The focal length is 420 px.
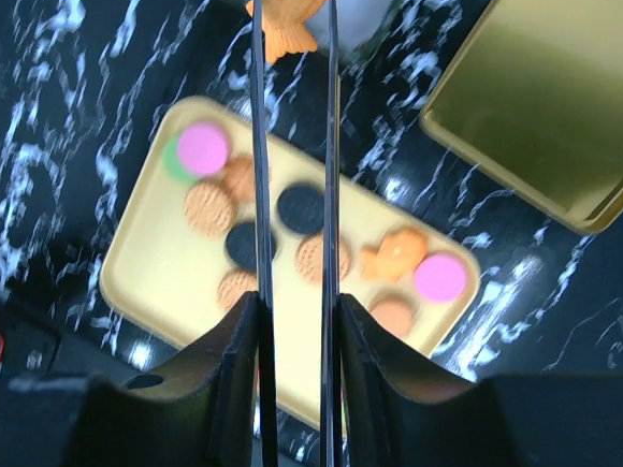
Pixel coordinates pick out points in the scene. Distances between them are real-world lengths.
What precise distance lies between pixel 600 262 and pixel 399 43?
24.5cm

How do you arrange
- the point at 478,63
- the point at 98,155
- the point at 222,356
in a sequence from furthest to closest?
the point at 98,155 → the point at 478,63 → the point at 222,356

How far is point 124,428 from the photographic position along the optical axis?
39 mm

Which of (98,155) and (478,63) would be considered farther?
(98,155)

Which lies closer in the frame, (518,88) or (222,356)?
(222,356)

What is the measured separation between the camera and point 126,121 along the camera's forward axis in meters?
0.38

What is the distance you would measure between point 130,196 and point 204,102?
0.384ft

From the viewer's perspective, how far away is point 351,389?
89mm

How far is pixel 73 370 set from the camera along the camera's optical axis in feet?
1.46

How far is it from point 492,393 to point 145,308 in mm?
427

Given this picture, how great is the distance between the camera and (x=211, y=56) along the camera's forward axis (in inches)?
14.02

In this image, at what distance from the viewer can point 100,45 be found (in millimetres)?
366

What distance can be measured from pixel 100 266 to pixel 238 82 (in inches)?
9.00

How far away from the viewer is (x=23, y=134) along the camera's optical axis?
0.40 meters

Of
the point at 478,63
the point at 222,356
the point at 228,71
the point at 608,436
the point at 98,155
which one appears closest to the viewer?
the point at 608,436

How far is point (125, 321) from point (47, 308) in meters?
0.09

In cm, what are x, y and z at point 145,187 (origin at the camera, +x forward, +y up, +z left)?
(38.4, 4.2, 15.3)

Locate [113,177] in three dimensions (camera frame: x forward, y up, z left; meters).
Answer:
(0.393, 0.053, 0.187)

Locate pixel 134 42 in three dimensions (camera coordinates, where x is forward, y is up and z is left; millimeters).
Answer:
(362, 165, 152)

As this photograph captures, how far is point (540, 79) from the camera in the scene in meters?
0.33

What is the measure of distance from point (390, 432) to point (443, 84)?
328 millimetres

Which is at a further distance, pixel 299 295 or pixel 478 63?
pixel 299 295

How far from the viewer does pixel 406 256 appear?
353mm
